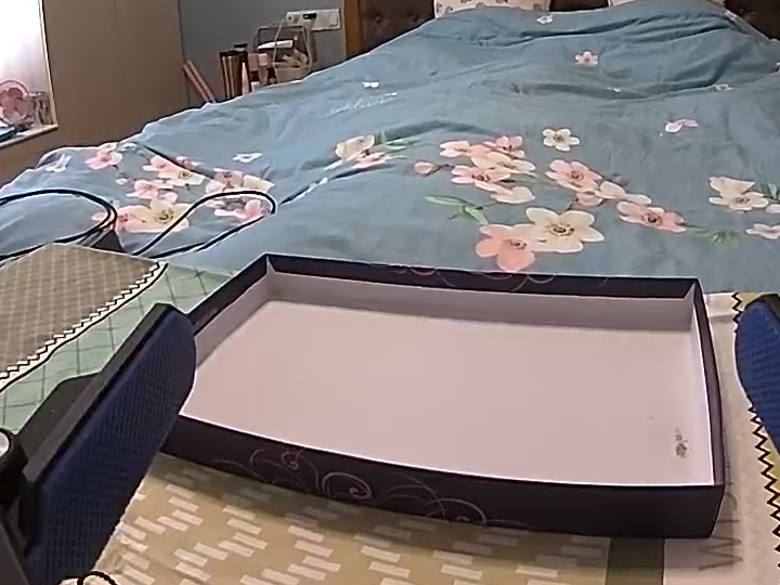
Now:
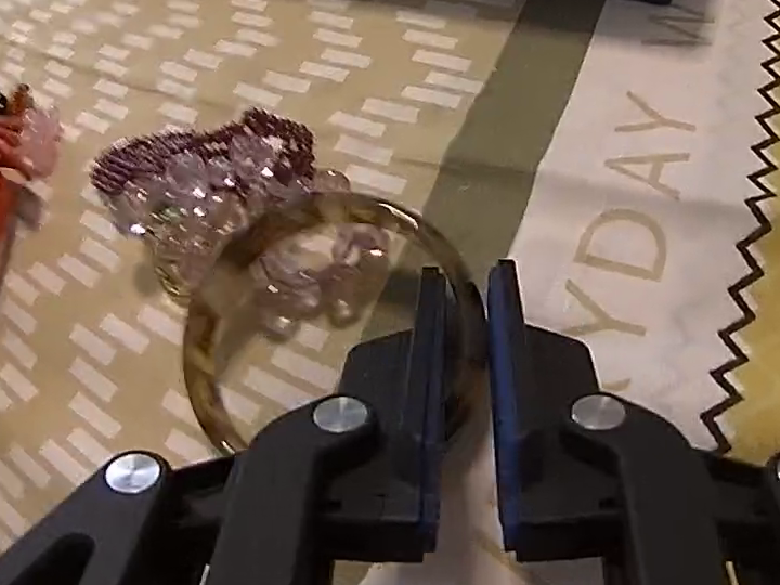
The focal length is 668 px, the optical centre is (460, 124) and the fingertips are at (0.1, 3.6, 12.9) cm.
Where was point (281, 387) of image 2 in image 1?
out of view
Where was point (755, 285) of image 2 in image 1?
out of view
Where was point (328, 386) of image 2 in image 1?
out of view
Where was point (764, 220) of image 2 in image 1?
out of view
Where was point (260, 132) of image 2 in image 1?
out of view
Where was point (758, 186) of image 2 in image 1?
out of view
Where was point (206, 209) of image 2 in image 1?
out of view
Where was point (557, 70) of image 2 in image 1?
out of view
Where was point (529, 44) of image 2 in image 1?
[621, 583]
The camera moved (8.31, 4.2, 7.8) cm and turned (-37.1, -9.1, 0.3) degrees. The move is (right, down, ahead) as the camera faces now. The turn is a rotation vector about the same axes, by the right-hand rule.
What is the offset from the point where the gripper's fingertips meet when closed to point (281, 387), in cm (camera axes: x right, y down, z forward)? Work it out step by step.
Same point in image 1: out of view, so can't triangulate
Depth by eye: about 12.7 cm
Right of the camera: about -3.7 cm
Down from the camera: about 5.4 cm
Offset = (right, down, depth) - fingertips = (-3.7, 5.4, 12.7) - (0.1, 3.6, 12.9) = (-3.8, 1.8, -0.2) cm
Between the fingers? maybe
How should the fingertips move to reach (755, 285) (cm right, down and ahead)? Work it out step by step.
Same point in image 1: out of view, so can't triangulate
Depth by eye: about 12.5 cm
Right of the camera: about 6.1 cm
Down from the camera: about 3.3 cm
Offset = (right, down, depth) - fingertips = (6.1, 3.3, 12.5) - (0.1, 3.6, 12.9) = (6.0, -0.3, -0.4) cm
Between the fingers? no
